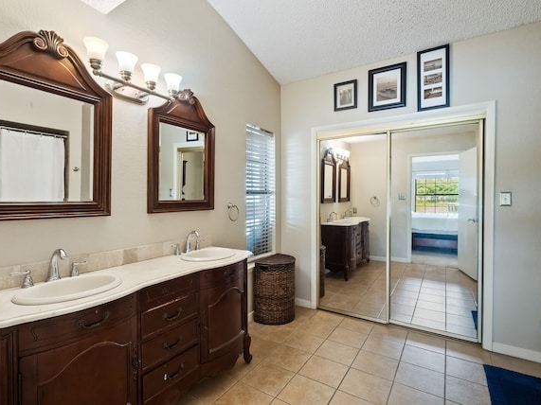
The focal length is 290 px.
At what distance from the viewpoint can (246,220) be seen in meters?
3.08

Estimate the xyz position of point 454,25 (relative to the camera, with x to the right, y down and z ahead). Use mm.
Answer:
(1548, -1500, 2483)

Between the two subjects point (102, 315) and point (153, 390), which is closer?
point (102, 315)

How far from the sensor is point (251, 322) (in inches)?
121

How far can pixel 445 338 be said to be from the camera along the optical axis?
2782 millimetres

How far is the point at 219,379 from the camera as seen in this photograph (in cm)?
212

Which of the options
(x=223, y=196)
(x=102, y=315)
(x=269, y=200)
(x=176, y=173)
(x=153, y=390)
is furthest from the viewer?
(x=269, y=200)

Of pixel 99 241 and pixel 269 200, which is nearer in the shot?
pixel 99 241

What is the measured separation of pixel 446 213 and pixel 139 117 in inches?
118

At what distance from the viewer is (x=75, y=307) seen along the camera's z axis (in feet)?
3.86

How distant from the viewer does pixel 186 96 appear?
229 cm

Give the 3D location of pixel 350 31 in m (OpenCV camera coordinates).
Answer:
(0.74, -1.60, 2.71)

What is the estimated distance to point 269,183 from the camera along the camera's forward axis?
11.4 ft

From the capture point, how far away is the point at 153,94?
76.6 inches

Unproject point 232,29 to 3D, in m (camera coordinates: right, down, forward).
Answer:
(-0.38, -1.73, 2.87)

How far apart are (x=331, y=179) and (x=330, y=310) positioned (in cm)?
155

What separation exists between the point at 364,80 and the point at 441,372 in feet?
9.07

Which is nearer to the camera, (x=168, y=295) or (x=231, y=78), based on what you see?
(x=168, y=295)

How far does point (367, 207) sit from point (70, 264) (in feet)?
9.18

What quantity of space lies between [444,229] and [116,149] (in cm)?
314

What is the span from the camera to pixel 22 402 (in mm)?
1084

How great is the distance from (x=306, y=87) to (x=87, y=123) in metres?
2.51

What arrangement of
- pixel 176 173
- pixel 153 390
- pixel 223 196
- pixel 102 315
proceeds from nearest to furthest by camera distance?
pixel 102 315
pixel 153 390
pixel 176 173
pixel 223 196
